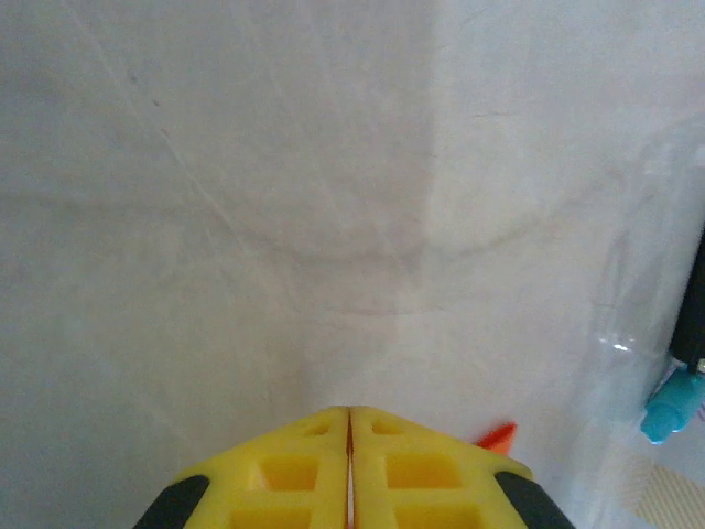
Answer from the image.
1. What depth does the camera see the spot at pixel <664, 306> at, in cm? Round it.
33 centimetres
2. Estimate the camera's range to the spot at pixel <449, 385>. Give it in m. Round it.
0.14 metres
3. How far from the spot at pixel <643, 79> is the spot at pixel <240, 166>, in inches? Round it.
7 inches
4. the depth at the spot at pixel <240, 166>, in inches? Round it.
3 inches
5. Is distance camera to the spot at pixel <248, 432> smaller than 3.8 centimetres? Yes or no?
No
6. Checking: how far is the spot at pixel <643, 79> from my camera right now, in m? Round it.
0.17 metres
